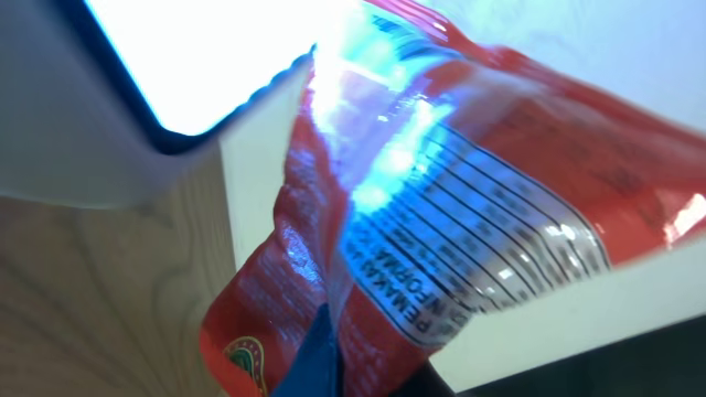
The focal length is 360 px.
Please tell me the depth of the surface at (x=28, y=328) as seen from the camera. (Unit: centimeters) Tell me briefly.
16.9 cm.
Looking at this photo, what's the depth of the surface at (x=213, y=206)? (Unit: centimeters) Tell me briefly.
The depth is 31.3 cm.
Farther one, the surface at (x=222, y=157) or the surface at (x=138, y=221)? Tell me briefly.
The surface at (x=222, y=157) is deeper.
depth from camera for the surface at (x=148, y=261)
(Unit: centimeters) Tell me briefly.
It's roughly 24.6 cm from the lens.
